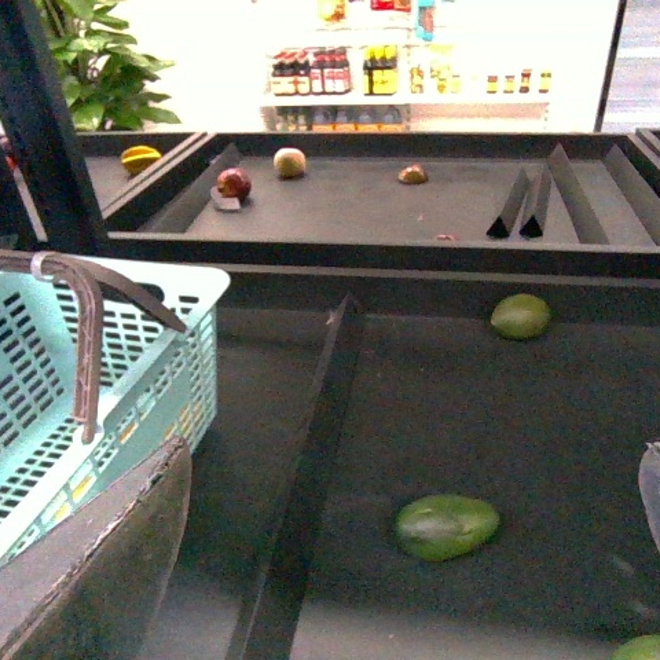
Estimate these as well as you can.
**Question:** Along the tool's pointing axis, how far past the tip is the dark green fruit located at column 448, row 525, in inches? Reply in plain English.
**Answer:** Counting only the direction the gripper points, the dark green fruit located at column 448, row 525 is ahead of the jaw tips by 11.1 in.

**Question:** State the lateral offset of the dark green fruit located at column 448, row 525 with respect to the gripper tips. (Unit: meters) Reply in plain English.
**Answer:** To line the gripper up with the dark green fruit located at column 448, row 525, it needs to move 0.065 m right.

